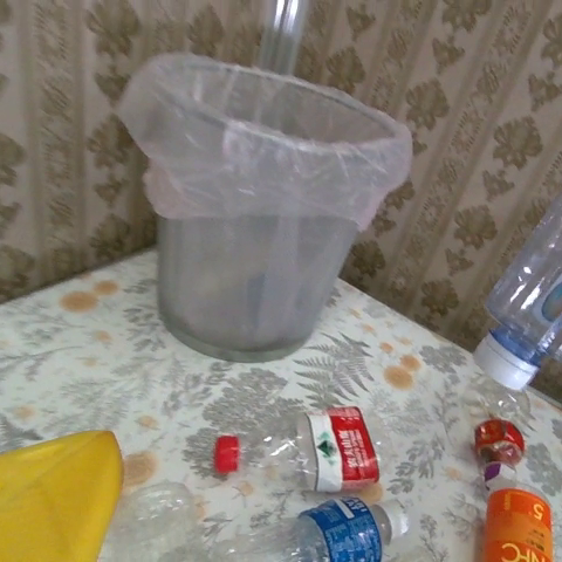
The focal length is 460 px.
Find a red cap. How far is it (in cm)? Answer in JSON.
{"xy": [226, 445], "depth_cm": 40.4}
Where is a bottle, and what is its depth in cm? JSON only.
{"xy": [336, 450], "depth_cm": 43.7}
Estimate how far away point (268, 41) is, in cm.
70.5
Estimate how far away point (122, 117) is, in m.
0.428
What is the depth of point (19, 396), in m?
0.428
